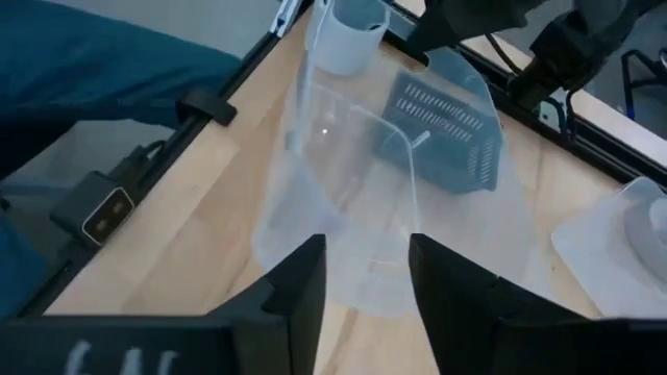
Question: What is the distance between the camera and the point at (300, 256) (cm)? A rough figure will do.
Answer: 9

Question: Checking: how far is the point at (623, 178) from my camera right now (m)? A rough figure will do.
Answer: 0.54

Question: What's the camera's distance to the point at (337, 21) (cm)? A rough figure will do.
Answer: 40

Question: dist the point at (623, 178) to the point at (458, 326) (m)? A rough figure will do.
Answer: 0.64

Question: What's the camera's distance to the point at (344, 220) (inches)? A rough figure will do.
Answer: 14

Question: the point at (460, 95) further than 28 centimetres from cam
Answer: yep

